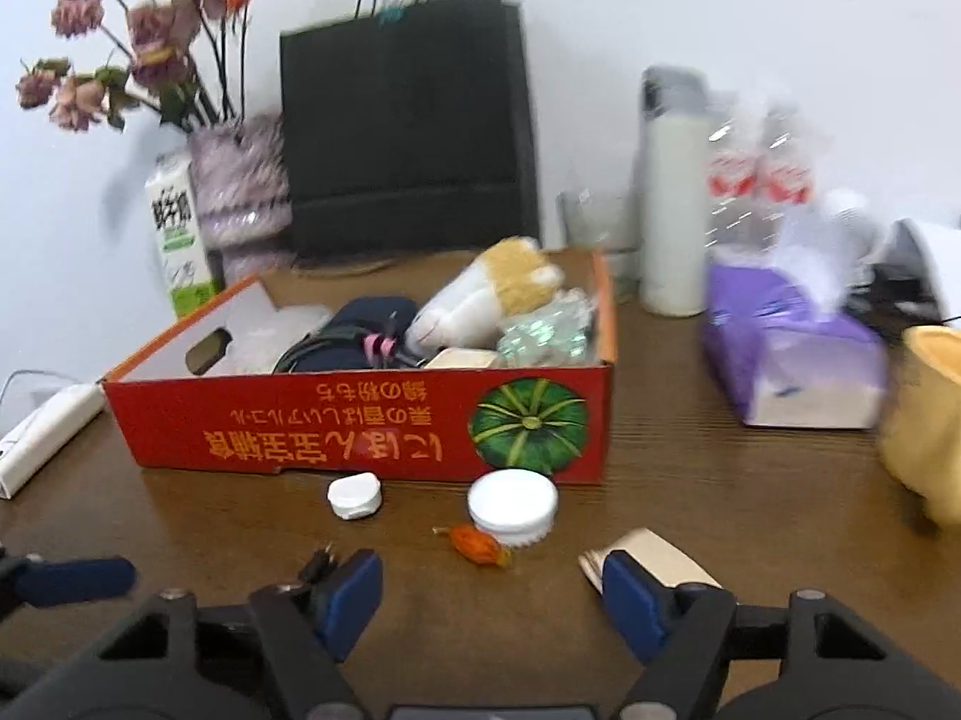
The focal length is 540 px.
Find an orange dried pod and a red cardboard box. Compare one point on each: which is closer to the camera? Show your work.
Orange dried pod: pixel (478, 545), depth ≈ 23.2 cm
Red cardboard box: pixel (320, 430), depth ≈ 27.7 cm
Depths: 23.2 < 27.7
Closer to the camera: orange dried pod
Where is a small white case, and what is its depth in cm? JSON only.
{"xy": [354, 496], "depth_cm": 26.4}
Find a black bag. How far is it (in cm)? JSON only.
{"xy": [406, 125], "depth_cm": 44.2}
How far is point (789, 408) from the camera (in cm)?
28.8
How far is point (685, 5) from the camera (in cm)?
40.2
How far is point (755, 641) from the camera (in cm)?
8.4
